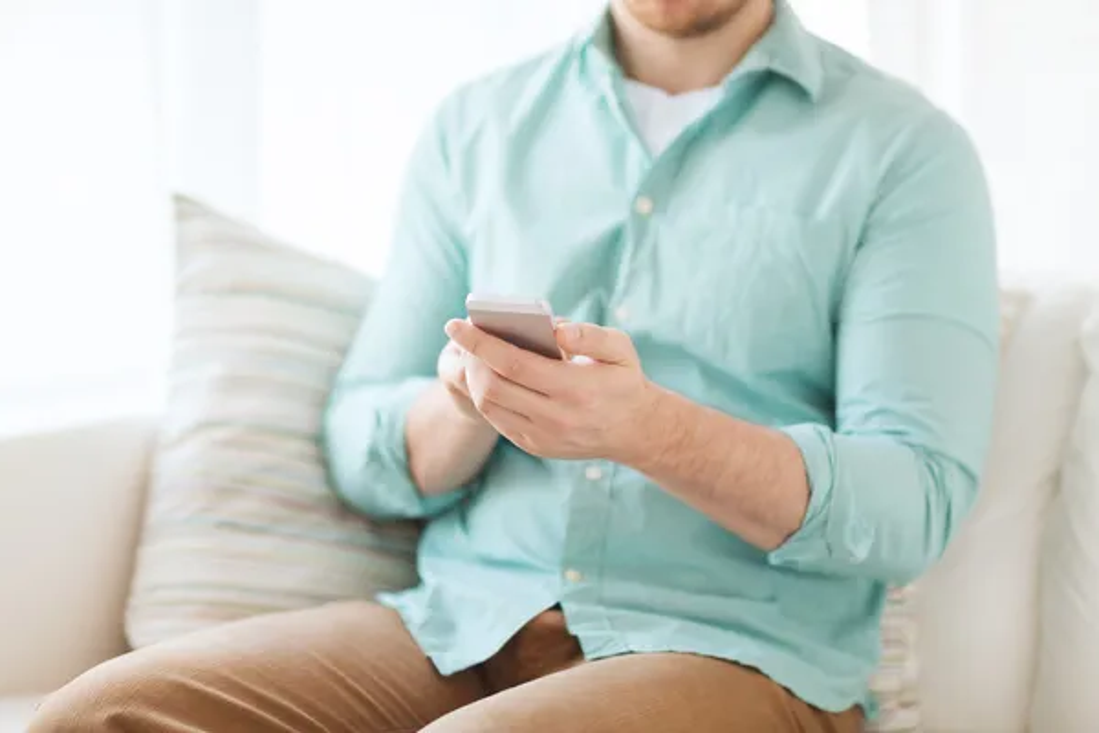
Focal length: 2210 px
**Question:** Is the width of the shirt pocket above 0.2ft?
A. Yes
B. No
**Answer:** A.

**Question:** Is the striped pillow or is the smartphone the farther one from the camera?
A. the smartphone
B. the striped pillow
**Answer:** B.

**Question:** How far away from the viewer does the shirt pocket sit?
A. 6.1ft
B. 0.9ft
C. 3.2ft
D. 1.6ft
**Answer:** A.

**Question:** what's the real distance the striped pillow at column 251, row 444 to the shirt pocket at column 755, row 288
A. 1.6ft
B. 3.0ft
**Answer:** A.

